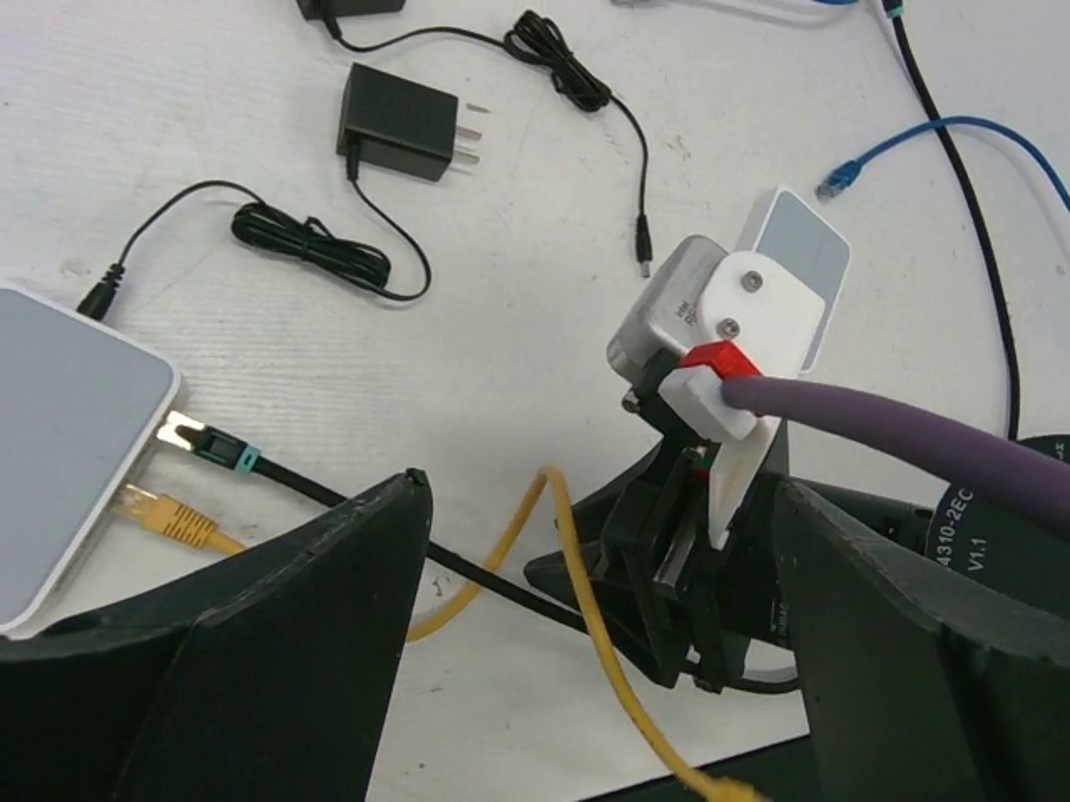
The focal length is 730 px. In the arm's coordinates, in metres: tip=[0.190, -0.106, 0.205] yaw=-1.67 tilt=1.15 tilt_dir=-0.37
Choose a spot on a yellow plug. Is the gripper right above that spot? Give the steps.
Yellow plug: at (156, 510)
Where the gripper would land: (382, 518)
Error right in the picture ≈ -0.085 m
Error up in the picture ≈ 0.001 m
Picture right, in the arm's axes = (cos(yaw), sin(yaw)) = (cos(-1.67), sin(-1.67)) = (-0.099, -0.995)
Picture up, in the arm's axes = (-sin(yaw), cos(yaw)) = (0.995, -0.099)
Move = error right · picture right + error up · picture up = -0.085 · (-0.099, -0.995) + 0.001 · (0.995, -0.099) = (0.009, 0.084) m
Target = tip + move = (0.190, -0.106) + (0.009, 0.084) = (0.199, -0.022) m
Length of the move = √(0.009² + 0.084²) = 0.084 m
Lined up (within 0.02 m)? 0.084 ≥ 0.02, so no
